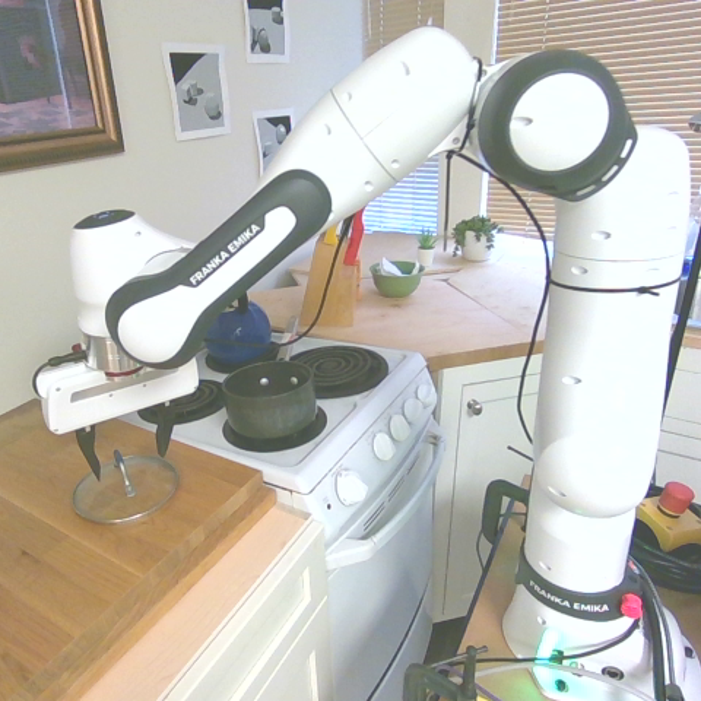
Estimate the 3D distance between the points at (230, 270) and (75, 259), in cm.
20.5
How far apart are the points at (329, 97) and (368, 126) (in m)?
0.05
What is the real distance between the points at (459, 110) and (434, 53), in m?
0.05
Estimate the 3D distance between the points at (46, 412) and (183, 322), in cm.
25.1
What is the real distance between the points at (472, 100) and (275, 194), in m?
0.19
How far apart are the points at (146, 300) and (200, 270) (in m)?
0.06
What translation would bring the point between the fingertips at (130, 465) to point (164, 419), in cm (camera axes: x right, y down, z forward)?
4.9, -6.4, -1.4
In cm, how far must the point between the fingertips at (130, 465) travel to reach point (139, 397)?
11.7
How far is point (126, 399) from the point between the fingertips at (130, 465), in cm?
12.0
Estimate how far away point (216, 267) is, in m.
0.55
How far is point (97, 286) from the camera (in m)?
0.65
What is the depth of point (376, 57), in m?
0.53
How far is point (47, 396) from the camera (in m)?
0.69
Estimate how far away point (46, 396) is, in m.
0.69
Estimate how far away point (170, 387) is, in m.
0.78
